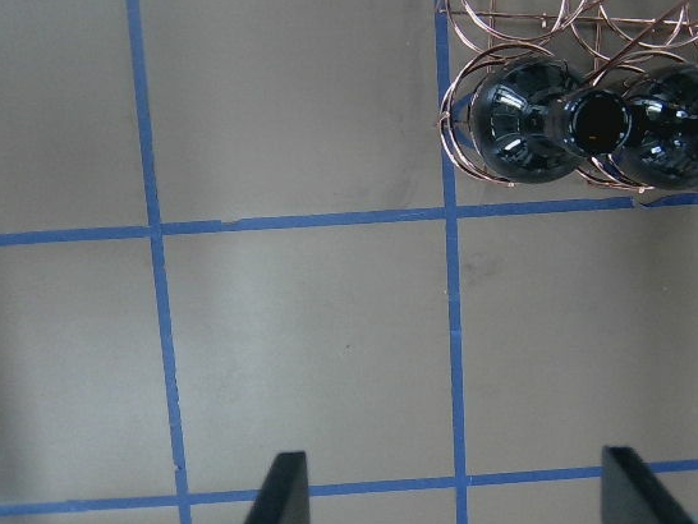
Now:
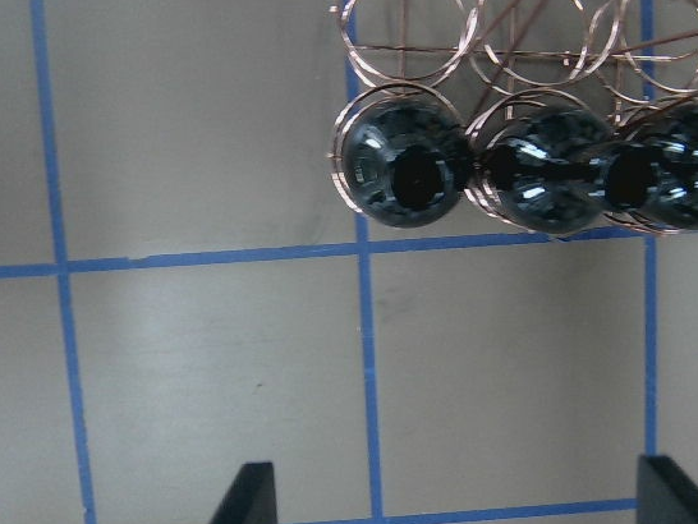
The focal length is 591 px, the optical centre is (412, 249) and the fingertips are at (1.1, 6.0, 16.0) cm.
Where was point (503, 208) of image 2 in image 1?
[624, 165]
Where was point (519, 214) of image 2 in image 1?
[641, 170]
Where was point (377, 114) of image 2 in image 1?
[506, 73]
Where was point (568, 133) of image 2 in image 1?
out of view
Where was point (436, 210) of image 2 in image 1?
[565, 166]
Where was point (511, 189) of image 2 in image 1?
[639, 146]
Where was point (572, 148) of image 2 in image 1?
out of view
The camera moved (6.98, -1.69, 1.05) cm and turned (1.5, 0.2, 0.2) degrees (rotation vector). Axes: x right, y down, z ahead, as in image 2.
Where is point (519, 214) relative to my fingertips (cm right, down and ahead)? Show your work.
In image 1: (641, 170)
Lens distortion: small
Corrected for the turn = (641, 170) rotated by (-1.5, -0.2, -0.2) degrees = (638, 185)
Disparity in x = 638 - 519 = 119 px
Pixels from centre = 638 - 412 = 226 px
Depth = (focal length * move right - pixels from centre * move ahead) / disparity = (591 * 6.98 - 226 * 1.05) / 119 = (4125.18 - 237.3) / 119 = 3887.88 / 119 = 32.7 cm
Right of the camera = (x - centre x) * depth / focal length = (519 - 412) * 32.7 / 591 = 5.9 cm
Down from the camera = (y - centre y) * depth / focal length = (214 - 249) * 32.7 / 591 = -1.9 cm
Offset = (right, down, depth) - fingertips = (5.9, -1.9, 32.7) - (1.1, 6.0, 16.0) = (4.8, -7.9, 16.7) cm
If I closed now, would that point be between the fingertips? no
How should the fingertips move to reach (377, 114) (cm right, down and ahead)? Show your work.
In image 1: (506, 73)
Lens distortion: small
Corrected for the turn = (506, 73) rotated by (-1.5, -0.2, -0.2) degrees = (503, 89)
Disparity in x = 503 - 377 = 126 px
Pixels from centre = 503 - 412 = 91 px
Depth = (focal length * move right - pixels from centre * move ahead) / disparity = (591 * 6.98 - 91 * 1.05) / 126 = (4125.18 - 95.55) / 126 = 4029.63 / 126 = 32.0 cm
Right of the camera = (x - centre x) * depth / focal length = (377 - 412) * 32.0 / 591 = -1.9 cm
Down from the camera = (y - centre y) * depth / focal length = (114 - 249) * 32.0 / 591 = -7.3 cm
Offset = (right, down, depth) - fingertips = (-1.9, -7.3, 32.0) - (1.1, 6.0, 16.0) = (-3.0, -13.3, 16.0) cm
If I closed now, would that point be between the fingertips? no
